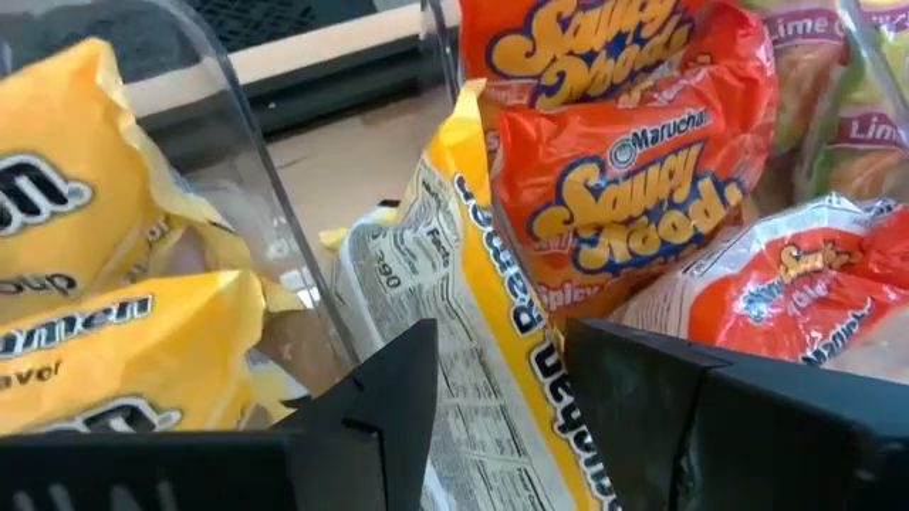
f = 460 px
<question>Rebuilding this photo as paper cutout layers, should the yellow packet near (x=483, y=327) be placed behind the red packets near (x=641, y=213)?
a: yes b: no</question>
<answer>b</answer>
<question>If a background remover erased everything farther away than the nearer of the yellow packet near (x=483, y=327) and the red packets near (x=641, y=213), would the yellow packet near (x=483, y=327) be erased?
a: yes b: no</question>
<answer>b</answer>
